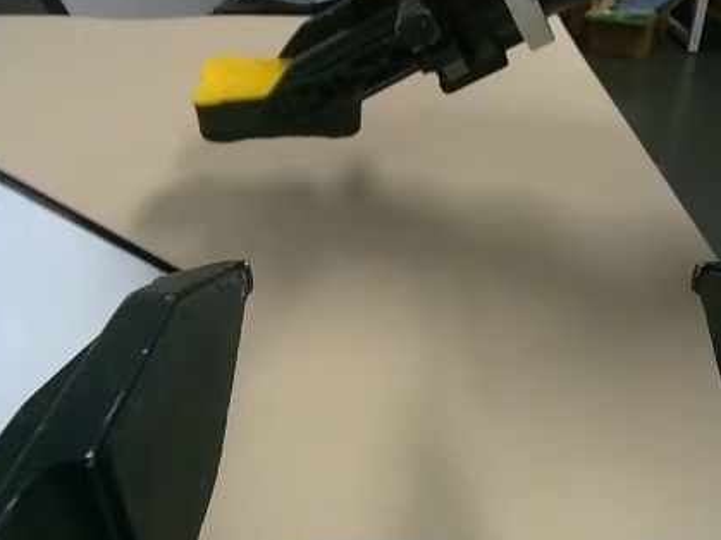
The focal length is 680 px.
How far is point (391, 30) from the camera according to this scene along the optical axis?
0.231 metres

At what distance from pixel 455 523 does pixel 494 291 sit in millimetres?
96

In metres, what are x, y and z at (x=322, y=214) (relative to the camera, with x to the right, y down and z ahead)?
(-0.016, -0.025, 0.300)

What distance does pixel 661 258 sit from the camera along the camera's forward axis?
0.263m

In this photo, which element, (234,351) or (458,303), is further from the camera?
(458,303)

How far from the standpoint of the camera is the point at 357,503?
18.9cm

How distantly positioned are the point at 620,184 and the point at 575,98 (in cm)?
9.7

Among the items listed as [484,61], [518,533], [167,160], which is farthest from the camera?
[167,160]

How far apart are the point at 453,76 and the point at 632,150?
5.47 inches

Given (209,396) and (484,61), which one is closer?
(209,396)

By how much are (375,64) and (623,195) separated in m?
0.136

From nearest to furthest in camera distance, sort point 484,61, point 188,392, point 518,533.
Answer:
1. point 188,392
2. point 518,533
3. point 484,61

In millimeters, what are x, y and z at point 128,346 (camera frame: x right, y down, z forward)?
(-23, 8, 71)

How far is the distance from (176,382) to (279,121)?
0.693 feet

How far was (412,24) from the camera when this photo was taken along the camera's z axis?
0.217 meters

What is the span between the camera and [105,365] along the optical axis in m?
0.069

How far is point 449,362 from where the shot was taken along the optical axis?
0.744 ft

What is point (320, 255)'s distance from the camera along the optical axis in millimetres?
276

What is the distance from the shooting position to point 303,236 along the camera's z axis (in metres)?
0.287

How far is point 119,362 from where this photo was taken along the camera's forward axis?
0.226 ft

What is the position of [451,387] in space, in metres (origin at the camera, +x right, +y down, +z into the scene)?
(0.029, 0.038, 0.218)

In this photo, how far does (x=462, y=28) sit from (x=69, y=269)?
14.8 cm

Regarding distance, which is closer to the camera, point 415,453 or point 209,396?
point 209,396
